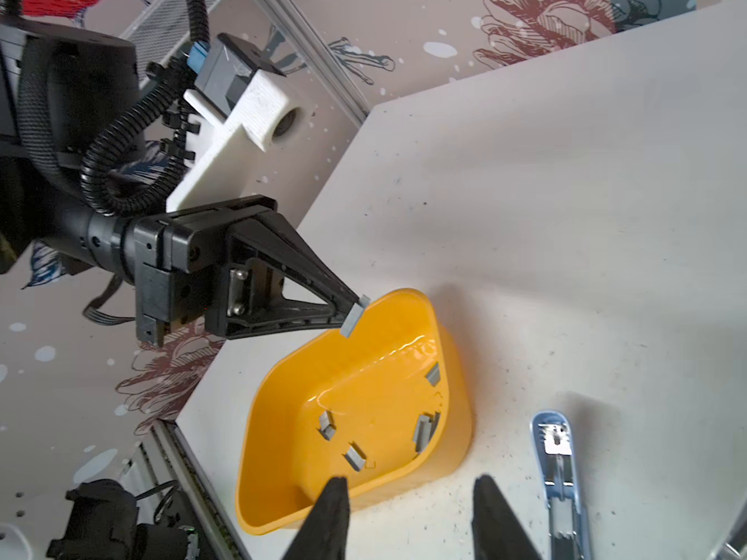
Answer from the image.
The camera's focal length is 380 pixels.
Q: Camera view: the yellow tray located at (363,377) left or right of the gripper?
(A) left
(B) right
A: A
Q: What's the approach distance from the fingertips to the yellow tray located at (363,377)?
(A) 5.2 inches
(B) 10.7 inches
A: B
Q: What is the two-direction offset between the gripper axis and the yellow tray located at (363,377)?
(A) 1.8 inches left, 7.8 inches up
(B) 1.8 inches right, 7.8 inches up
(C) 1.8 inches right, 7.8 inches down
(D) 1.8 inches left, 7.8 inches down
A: D
